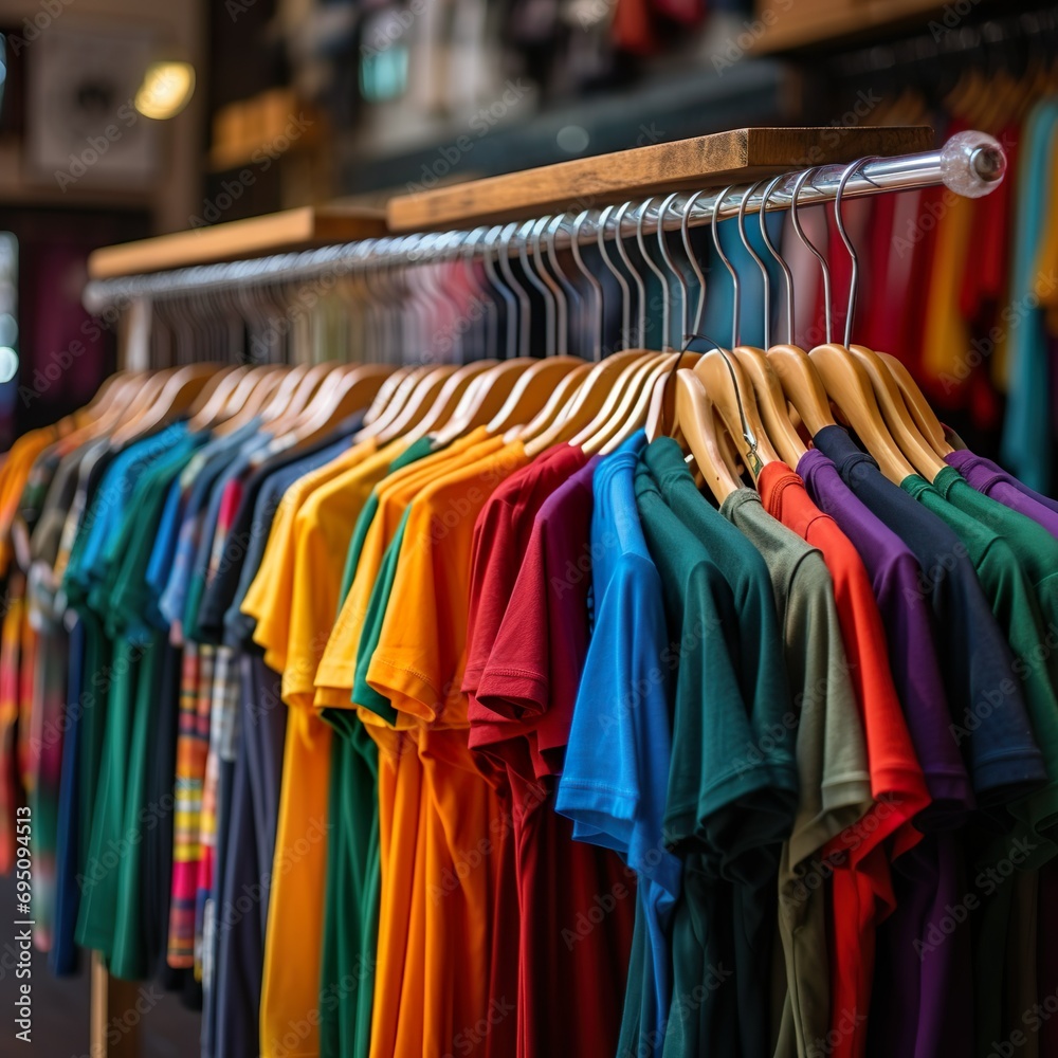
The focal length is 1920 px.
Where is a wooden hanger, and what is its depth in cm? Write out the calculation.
Position in the image: (859, 406)
Opposite edges: (822, 345), (903, 479)
Size in pixels = √((903 − 822)² + (479 − 345)²) = 157 px
Real size ≈ 14.3 cm
Depth = focal length × real size ÷ size in pixels = 1920 × 14.3 ÷ 157 = 174.9 cm
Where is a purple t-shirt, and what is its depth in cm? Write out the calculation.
Position in the image: (901, 639)
Opposite edges: (816, 449), (965, 817)
Size in pixels = √((965 − 816)² + (817 − 449)²) = 397 px
Real size ≈ 31.5 cm
Depth = focal length × real size ÷ size in pixels = 1920 × 31.5 ÷ 397 = 152.3 cm
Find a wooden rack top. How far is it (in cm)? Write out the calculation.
Position in the image: (644, 171)
Opposite edges: (386, 214), (928, 129)
Size in pixels = √((928 − 386)² + (214 − 129)²) = 549 px
Real size ≈ 52.5 cm
Depth = focal length × real size ÷ size in pixels = 1920 × 52.5 ÷ 549 = 183.6 cm
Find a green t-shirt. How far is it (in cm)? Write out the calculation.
Position in the image: (128, 726)
Opposite edges: (111, 967), (162, 455)
Size in pixels = √((162 − 111)² + (967 − 455)²) = 515 px
Real size ≈ 62.9 cm
Depth = focal length × real size ÷ size in pixels = 1920 × 62.9 ÷ 515 = 234.5 cm
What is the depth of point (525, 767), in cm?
172.7
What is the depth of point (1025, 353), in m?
2.917
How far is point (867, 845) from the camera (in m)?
1.530
